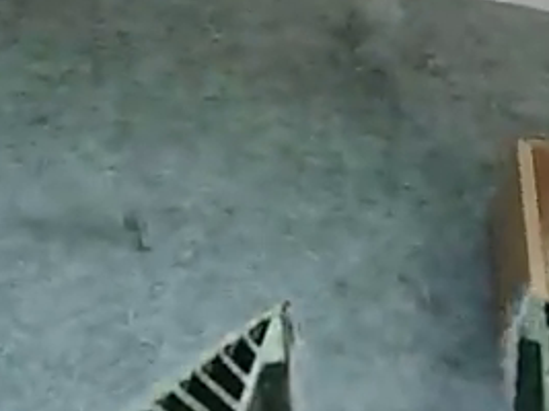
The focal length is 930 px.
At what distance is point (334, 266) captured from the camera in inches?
13.16

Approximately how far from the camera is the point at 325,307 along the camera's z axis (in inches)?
12.63

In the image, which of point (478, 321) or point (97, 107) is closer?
point (478, 321)

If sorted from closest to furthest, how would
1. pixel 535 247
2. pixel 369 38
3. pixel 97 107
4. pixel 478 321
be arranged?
pixel 535 247 → pixel 478 321 → pixel 97 107 → pixel 369 38

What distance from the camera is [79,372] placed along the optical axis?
0.294m

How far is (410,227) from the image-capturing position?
1.151 ft

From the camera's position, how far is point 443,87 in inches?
16.22

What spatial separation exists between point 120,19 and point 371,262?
16.8cm

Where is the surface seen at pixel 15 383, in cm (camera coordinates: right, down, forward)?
(-7.8, 5.4, 28.9)

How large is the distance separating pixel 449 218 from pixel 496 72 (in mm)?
101

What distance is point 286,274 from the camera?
32.9 centimetres

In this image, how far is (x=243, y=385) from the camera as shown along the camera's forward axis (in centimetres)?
11.9

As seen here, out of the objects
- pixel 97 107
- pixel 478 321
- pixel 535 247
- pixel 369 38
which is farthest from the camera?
pixel 369 38

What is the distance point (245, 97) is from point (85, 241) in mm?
101

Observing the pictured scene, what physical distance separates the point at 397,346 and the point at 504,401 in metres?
0.039

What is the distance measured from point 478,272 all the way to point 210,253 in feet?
0.323

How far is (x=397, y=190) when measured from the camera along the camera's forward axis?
364 mm

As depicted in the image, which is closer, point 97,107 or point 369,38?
point 97,107

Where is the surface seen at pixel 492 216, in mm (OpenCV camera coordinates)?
(85, 4, 355)

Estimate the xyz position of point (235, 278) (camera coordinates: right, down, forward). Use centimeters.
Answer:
(-1.3, 2.5, 32.5)

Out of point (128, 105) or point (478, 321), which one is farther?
point (128, 105)

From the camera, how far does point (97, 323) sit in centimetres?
30.7

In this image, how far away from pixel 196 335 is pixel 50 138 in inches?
4.19
